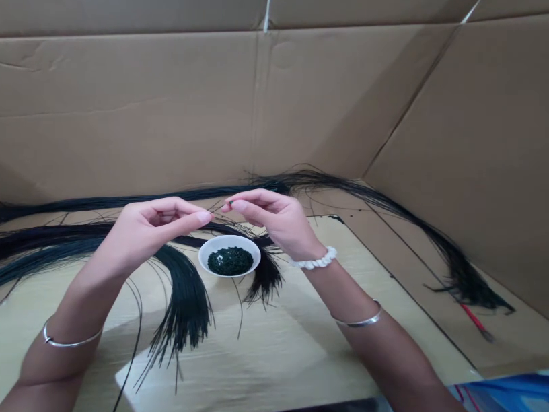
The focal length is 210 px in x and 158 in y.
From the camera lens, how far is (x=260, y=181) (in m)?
0.640

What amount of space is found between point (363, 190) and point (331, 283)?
0.517 metres

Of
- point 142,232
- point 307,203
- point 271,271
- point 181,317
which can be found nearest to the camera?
point 142,232

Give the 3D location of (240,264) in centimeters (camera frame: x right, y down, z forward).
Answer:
(-6.8, 15.5, 41.1)

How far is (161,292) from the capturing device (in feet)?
1.132

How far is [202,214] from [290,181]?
18.69 inches

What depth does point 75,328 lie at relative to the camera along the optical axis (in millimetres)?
169

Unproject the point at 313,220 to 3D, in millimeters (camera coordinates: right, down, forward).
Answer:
(95, 51, 578)

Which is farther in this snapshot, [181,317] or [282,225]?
[181,317]

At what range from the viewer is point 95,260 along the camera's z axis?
0.151 meters

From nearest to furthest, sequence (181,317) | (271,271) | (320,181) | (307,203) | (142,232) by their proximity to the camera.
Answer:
(142,232) → (181,317) → (271,271) → (307,203) → (320,181)

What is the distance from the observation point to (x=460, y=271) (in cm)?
48.7

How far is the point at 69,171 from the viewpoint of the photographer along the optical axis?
0.440 metres

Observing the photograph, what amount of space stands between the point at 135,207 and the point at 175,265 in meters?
0.283

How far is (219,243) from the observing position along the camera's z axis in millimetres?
432

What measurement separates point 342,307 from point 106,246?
274 millimetres

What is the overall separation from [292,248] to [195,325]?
9.81 inches

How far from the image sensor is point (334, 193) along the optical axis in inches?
26.69

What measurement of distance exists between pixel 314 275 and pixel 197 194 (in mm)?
470

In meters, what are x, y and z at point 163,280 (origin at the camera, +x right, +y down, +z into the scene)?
(-0.210, 0.191, 0.364)

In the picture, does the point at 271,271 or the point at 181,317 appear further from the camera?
the point at 271,271

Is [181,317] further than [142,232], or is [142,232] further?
[181,317]

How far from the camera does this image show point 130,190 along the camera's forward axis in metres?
0.539
